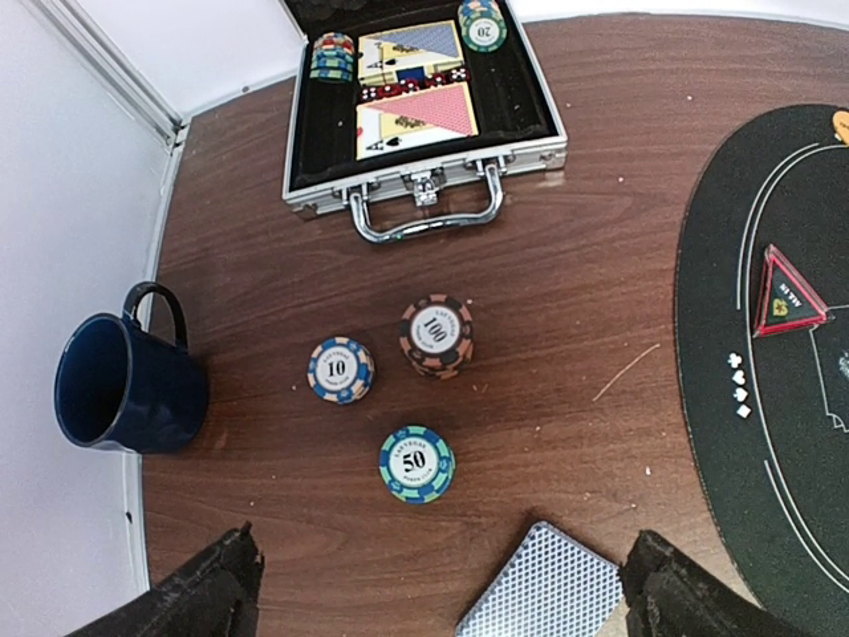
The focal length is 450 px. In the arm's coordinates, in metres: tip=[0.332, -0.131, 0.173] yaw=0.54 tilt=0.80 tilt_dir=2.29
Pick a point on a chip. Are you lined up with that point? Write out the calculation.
Chip: pixel (417, 461)
Where the gripper would land, going straight down: (489, 520)
Error right in the picture ≈ -0.039 m
Error up in the picture ≈ 0.035 m
Picture right, in the arm's axes = (cos(yaw), sin(yaw)) = (cos(0.54), sin(0.54)) = (0.858, 0.514)
Picture up, in the arm's axes = (-sin(yaw), cos(yaw)) = (-0.514, 0.858)
Move = error right * picture right + error up * picture up = -0.039 * (0.858, 0.514) + 0.035 * (-0.514, 0.858) = (-0.051, 0.010) m
New position = tip + move = (0.332, -0.131) + (-0.051, 0.010) = (0.281, -0.121) m
Length of the move = sqrt((-0.051)^2 + 0.010^2) = 0.052 m
Lined up (within 0.02 m)? 0.052 >= 0.02, so no
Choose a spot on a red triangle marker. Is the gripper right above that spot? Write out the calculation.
Red triangle marker: pixel (791, 305)
Where the gripper would land, going straight down: (489, 520)
Error right in the picture ≈ 0.211 m
Error up in the picture ≈ 0.117 m
Picture right, in the arm's axes = (cos(yaw), sin(yaw)) = (cos(0.54), sin(0.54)) = (0.858, 0.514)
Picture up, in the arm's axes = (-sin(yaw), cos(yaw)) = (-0.514, 0.858)
Move = error right * picture right + error up * picture up = 0.211 * (0.858, 0.514) + 0.117 * (-0.514, 0.858) = (0.121, 0.209) m
New position = tip + move = (0.332, -0.131) + (0.121, 0.209) = (0.453, 0.078) m
Length of the move = sqrt(0.121^2 + 0.209^2) = 0.241 m
Lined up (within 0.02 m)? 0.241 >= 0.02, so no
